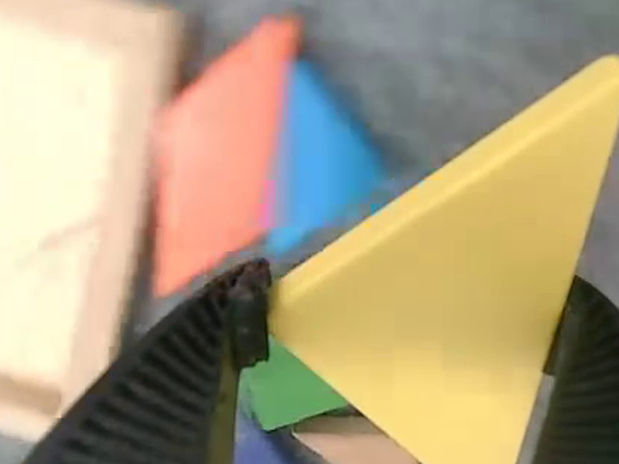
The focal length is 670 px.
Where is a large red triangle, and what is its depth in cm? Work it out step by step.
Location: (216, 134)
Opposite edges: (155, 144), (272, 165)
Apparent span = sqrt((272 - 155)**2 + (165 - 144)**2) = 119 px
True span ~ 2.6 cm
Depth = focal length * true span / apparent span = 670 * 2.6 / 119 = 14.6 cm
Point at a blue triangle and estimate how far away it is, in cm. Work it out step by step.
Location: (328, 171)
Opposite edges: (279, 156), (383, 171)
Apparent span = sqrt((383 - 279)**2 + (171 - 156)**2) = 105 px
True span ~ 2.4 cm
Depth = focal length * true span / apparent span = 670 * 2.4 / 105 = 15.3 cm
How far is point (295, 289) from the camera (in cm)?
11.1
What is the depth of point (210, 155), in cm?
14.7
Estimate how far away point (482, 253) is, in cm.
10.7
